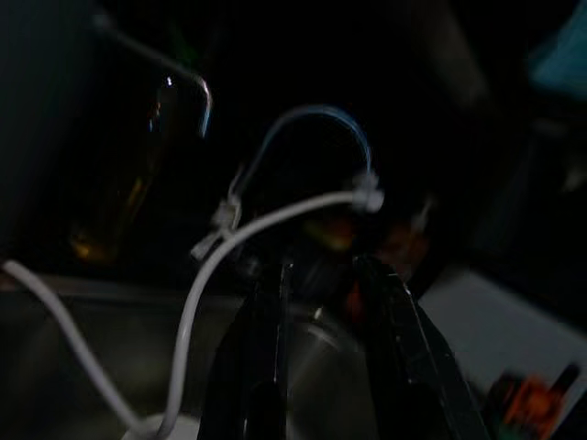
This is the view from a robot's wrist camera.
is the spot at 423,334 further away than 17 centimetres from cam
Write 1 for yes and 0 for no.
0

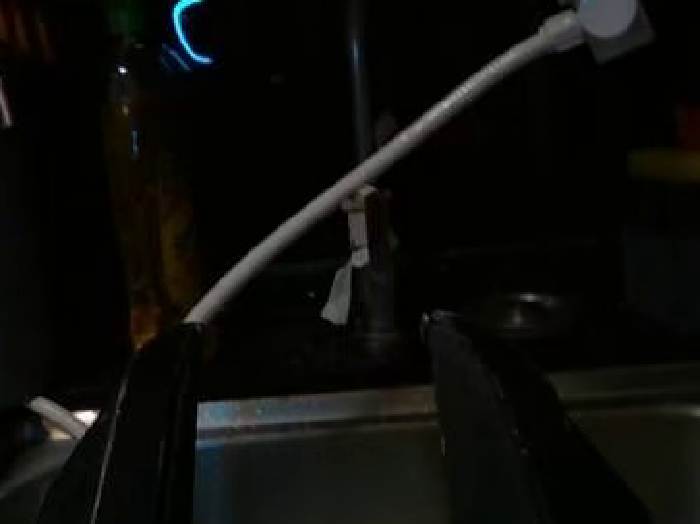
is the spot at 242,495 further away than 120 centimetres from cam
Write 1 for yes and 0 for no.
0

